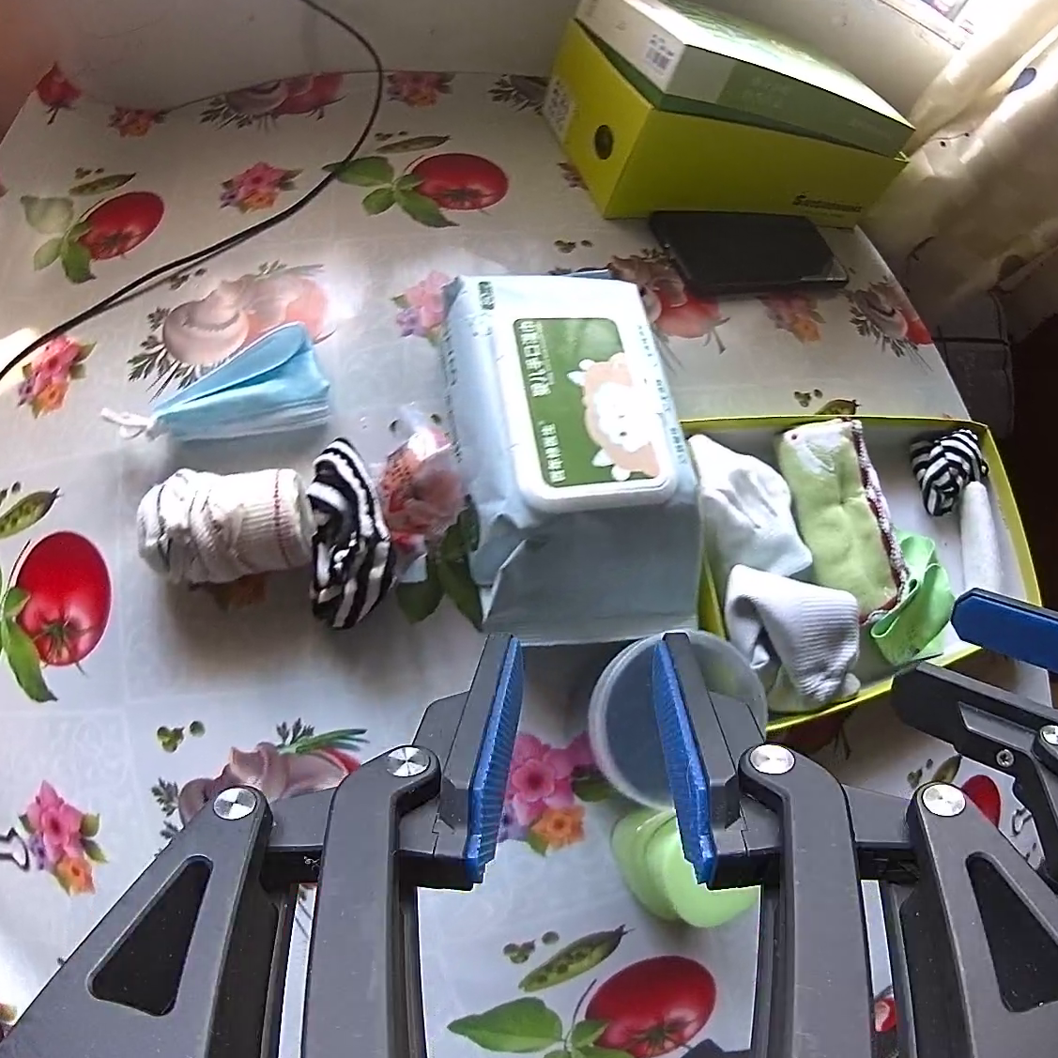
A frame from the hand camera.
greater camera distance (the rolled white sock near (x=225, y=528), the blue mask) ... The blue mask.
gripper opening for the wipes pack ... 9.3 cm.
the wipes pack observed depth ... 22.0 cm.
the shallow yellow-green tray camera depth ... 35.0 cm.
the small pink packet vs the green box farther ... The green box.
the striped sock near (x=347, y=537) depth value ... 21.5 cm.
